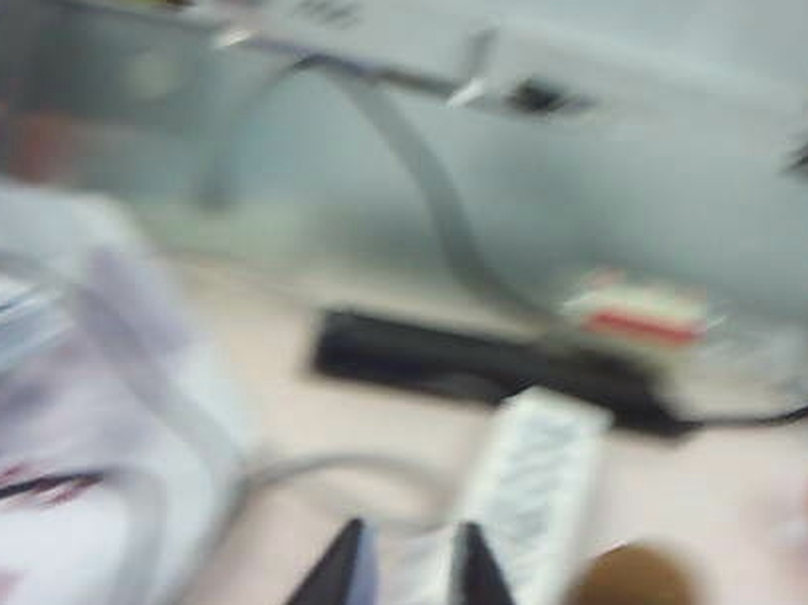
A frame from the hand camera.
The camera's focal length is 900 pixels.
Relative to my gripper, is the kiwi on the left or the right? right
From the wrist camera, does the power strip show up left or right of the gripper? right
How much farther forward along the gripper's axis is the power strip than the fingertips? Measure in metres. 0.270 m
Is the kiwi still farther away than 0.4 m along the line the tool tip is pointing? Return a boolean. false
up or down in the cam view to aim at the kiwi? down
